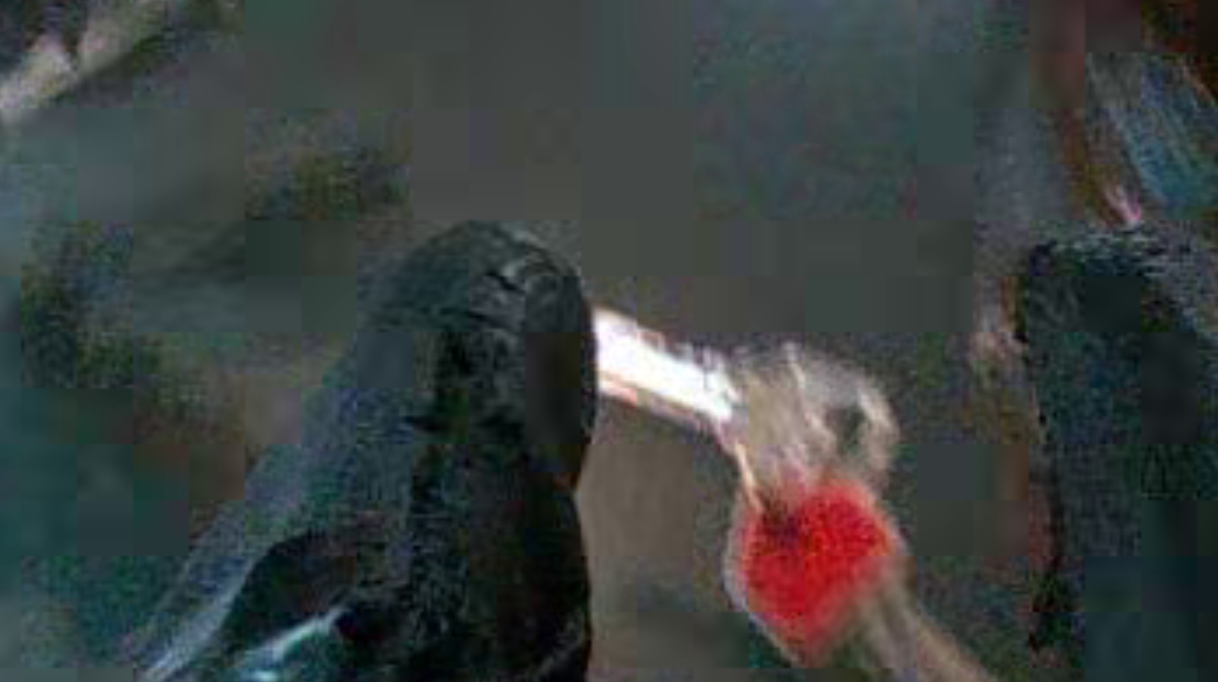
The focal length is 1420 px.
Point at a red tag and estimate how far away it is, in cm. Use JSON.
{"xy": [806, 564], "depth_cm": 17.7}
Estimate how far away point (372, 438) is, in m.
0.073
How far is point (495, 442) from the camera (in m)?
0.076
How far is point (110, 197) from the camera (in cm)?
21.3
